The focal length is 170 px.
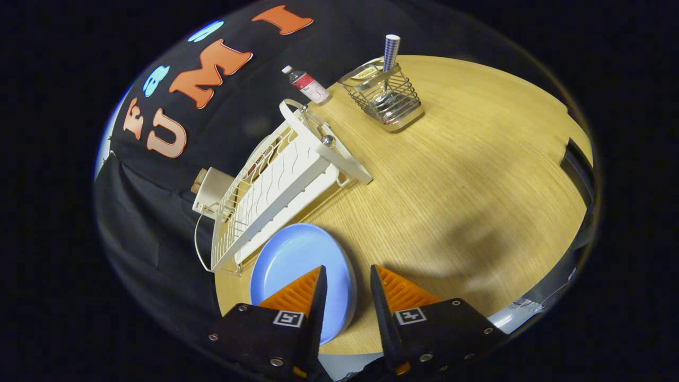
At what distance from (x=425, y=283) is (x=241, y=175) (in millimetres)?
444

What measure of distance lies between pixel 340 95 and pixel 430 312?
542 millimetres

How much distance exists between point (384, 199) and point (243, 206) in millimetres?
404

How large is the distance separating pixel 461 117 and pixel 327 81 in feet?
2.017

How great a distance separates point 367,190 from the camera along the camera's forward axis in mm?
202

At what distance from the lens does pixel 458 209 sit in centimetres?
12.8

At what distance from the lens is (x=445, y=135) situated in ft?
0.551

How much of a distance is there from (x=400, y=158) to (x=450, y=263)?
14.2 cm

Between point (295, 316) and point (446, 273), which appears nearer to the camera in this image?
point (295, 316)

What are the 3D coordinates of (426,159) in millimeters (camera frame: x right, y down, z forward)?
(90, -48, 171)

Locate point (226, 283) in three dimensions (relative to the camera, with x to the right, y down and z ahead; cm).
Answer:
(-34.1, 28.2, 35.6)

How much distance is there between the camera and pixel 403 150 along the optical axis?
0.197 metres

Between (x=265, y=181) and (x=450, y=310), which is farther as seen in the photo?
(x=265, y=181)

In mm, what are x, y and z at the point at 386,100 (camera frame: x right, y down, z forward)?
(52, -138, 177)

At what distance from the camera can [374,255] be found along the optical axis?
15.6 cm

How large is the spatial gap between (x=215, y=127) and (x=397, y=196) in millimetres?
811

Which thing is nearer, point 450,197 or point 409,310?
point 409,310

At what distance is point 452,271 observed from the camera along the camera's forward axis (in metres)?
0.107

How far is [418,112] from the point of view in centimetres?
18.8

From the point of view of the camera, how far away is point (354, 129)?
0.286 meters

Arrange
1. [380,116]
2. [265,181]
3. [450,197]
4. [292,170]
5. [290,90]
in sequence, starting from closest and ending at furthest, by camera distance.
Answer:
1. [450,197]
2. [380,116]
3. [292,170]
4. [265,181]
5. [290,90]

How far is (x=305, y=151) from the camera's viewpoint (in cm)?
33.8

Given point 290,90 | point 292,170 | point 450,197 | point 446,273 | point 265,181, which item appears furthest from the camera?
point 290,90
